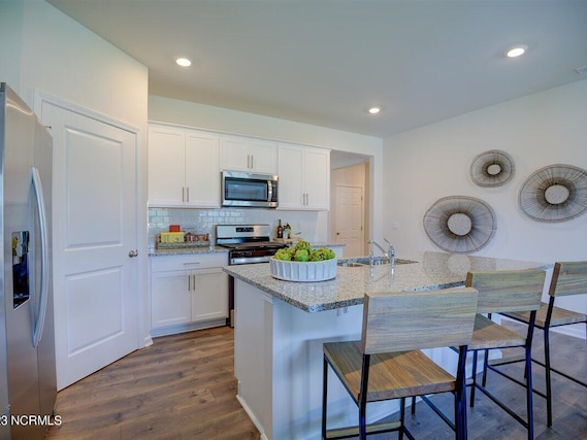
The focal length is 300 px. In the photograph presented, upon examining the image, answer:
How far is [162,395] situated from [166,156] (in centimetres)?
231

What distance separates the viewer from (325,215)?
15.7ft

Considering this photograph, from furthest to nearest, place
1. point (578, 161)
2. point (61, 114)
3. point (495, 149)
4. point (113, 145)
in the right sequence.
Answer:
point (495, 149) > point (578, 161) > point (113, 145) > point (61, 114)

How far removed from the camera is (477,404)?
1.92m

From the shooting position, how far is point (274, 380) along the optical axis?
58.5 inches

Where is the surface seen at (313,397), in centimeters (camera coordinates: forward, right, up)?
(158, 11, -95)

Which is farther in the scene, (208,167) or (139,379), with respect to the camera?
(208,167)

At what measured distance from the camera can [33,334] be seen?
55.2 inches

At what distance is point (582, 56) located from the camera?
2.53m

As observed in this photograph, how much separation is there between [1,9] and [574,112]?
486 centimetres

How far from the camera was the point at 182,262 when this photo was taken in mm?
3085

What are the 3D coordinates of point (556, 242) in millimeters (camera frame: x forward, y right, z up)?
(3142, 2840, -244)

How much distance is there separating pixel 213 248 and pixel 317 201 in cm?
175

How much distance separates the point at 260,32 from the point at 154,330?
9.51 feet

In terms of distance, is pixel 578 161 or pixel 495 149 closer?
pixel 578 161

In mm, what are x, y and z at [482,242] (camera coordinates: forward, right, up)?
(3752, 2423, -290)

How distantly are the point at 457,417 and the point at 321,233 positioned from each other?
364cm

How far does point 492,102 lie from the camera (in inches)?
140

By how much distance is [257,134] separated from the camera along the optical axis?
4.10m

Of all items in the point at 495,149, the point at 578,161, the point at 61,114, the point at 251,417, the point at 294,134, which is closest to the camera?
the point at 251,417

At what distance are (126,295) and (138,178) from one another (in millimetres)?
1036

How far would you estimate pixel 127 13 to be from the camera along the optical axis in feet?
6.88

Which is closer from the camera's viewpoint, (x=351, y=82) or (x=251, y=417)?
(x=251, y=417)
